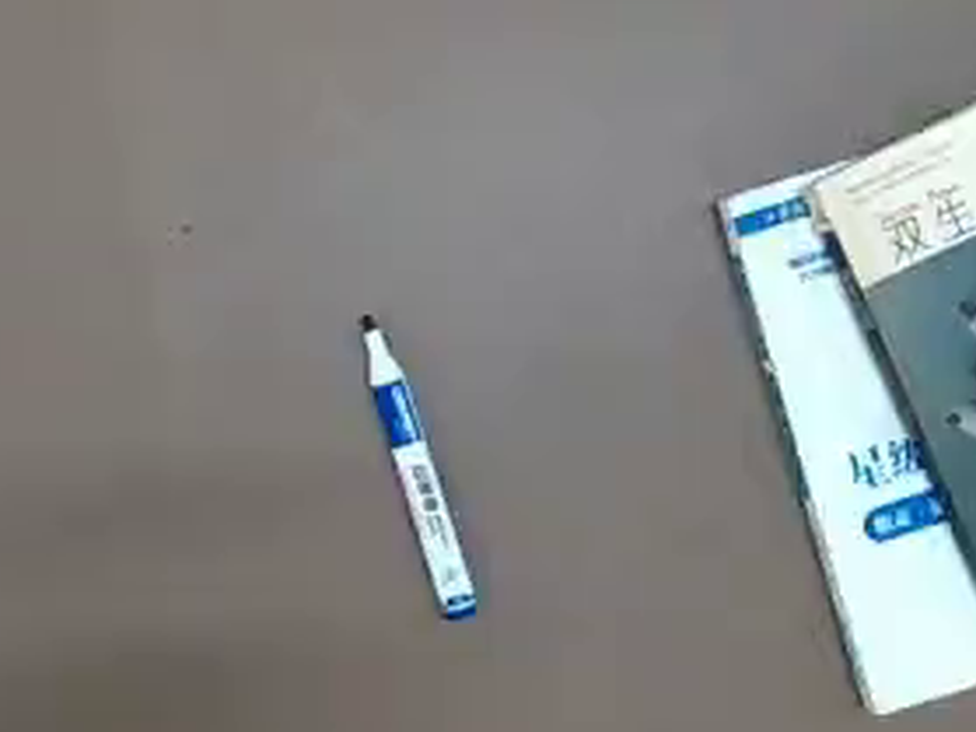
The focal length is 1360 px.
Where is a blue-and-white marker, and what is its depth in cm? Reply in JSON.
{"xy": [386, 383], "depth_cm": 58.1}
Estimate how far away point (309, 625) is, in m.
0.596
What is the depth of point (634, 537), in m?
0.599
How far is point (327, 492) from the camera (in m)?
0.593
